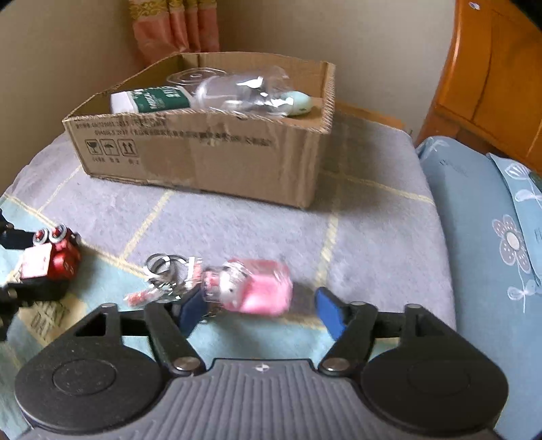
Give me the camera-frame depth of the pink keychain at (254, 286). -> 12.0 cm
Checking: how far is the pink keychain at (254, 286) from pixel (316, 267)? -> 7.0 cm
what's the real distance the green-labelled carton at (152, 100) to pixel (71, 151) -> 18.4 cm
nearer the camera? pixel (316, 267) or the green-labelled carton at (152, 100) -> Pixel (316, 267)
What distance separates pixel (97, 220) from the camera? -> 19.8 cm
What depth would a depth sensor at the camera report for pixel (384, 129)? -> 31.6 cm
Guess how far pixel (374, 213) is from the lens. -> 21.1 cm
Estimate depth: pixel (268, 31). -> 64.5 cm
